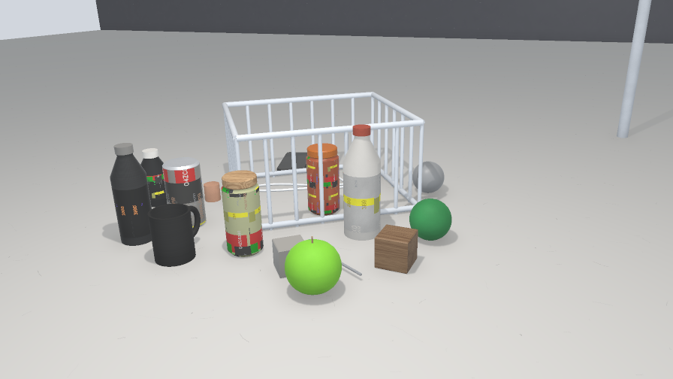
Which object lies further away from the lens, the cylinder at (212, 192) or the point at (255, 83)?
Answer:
the point at (255, 83)
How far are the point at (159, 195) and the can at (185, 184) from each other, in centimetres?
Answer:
16.4 centimeters
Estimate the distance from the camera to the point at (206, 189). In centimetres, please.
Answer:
111.9 centimeters
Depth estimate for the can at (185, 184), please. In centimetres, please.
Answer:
96.8 centimeters
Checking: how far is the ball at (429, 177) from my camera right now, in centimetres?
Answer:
111.1 centimeters
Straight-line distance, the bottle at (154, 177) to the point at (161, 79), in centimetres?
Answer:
170.5 centimeters
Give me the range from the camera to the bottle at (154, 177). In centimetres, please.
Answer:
108.8 centimeters
